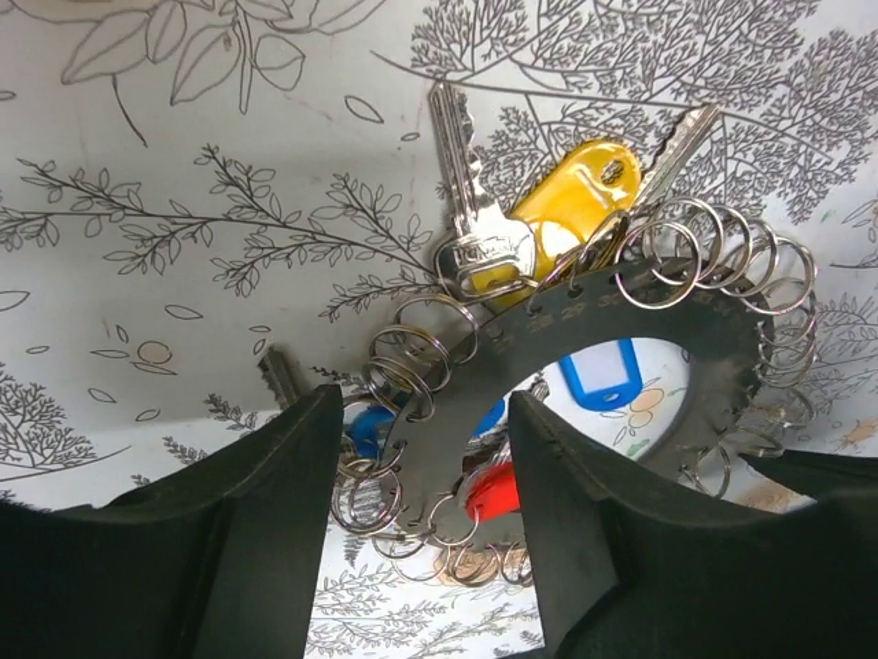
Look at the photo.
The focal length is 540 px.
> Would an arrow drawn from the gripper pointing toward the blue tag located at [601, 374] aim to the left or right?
Right
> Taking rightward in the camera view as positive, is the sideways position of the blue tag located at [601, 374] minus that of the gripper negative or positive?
Positive
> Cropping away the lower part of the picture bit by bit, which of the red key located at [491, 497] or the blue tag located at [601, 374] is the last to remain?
The blue tag
